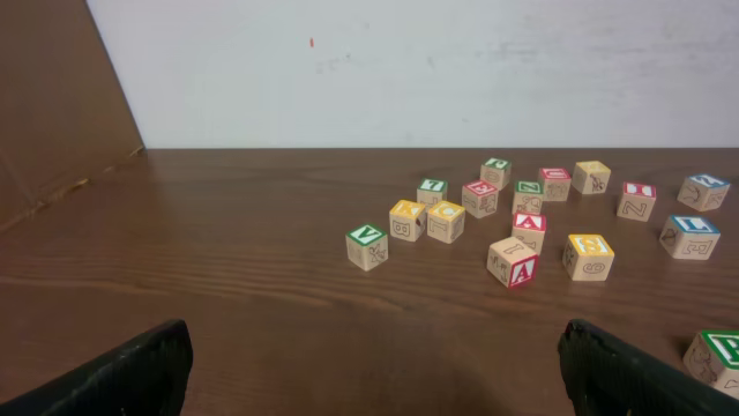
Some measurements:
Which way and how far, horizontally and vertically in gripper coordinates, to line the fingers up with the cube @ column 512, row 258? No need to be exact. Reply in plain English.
Aligning the claw with the cube @ column 512, row 258 in the tool frame takes 12 cm right and 11 cm down.
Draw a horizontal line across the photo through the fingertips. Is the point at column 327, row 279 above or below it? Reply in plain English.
In the photo, the point at column 327, row 279 is above the fingertips.
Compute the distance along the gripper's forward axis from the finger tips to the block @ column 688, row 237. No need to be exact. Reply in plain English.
Close to 22 cm.
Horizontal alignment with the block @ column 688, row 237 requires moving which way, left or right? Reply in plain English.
I'd say right.
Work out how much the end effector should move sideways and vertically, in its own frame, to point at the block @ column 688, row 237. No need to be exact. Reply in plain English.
Move the gripper 29 cm right and 10 cm down.
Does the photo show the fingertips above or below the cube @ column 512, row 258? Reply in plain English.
In the photo, the fingertips are below the cube @ column 512, row 258.
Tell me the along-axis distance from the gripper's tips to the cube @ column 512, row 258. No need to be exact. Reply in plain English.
20 cm forward.
